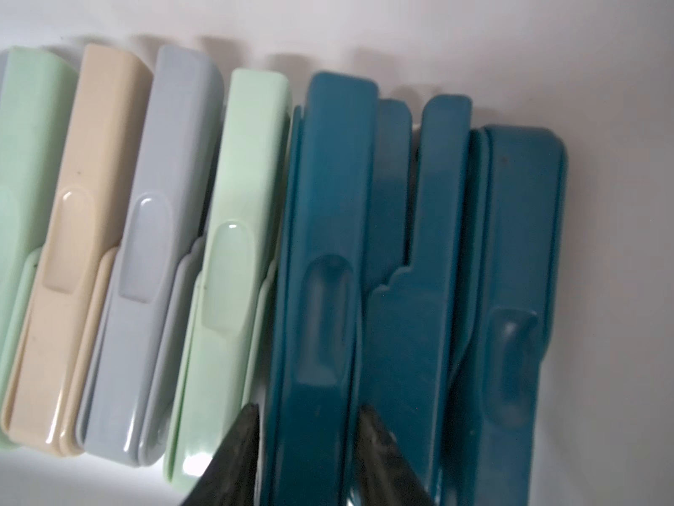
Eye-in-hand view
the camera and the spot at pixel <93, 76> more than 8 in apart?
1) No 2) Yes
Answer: 1)
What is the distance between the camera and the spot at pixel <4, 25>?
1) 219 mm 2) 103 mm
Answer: 2)
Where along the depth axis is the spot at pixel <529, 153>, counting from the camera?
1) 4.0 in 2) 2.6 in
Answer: 1)
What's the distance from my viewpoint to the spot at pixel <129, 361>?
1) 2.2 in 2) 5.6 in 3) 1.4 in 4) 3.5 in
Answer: 4)
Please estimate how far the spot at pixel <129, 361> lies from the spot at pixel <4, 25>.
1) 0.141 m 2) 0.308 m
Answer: 1)
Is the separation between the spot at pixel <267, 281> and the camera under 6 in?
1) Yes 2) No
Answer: 1)
